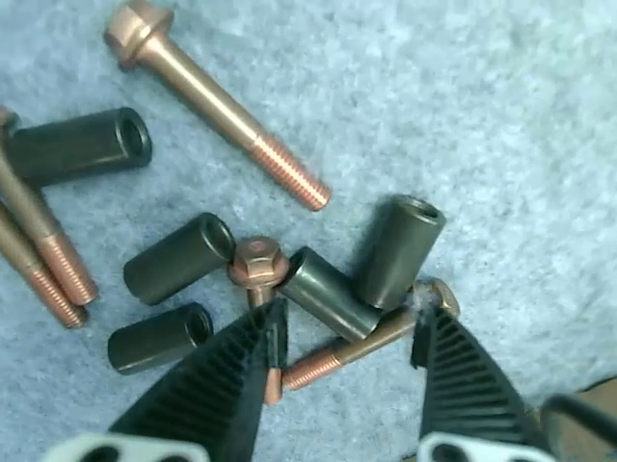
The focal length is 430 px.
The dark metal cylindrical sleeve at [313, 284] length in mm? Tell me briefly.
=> 36 mm or so.
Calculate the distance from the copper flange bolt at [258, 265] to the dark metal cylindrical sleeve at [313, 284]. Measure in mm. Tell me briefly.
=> The distance is about 19 mm.
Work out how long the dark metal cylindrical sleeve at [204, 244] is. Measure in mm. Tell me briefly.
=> I make the dark metal cylindrical sleeve at [204, 244] about 37 mm.
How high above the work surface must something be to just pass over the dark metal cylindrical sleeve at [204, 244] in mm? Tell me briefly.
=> It reaches 16 mm.
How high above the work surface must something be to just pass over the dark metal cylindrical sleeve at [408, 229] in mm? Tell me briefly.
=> Its top is 16 mm up.
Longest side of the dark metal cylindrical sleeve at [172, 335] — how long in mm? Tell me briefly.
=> Around 38 mm long.
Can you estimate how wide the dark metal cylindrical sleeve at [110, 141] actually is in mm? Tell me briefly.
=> Just about 16 mm.
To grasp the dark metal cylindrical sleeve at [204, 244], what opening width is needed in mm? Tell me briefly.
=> 17 mm
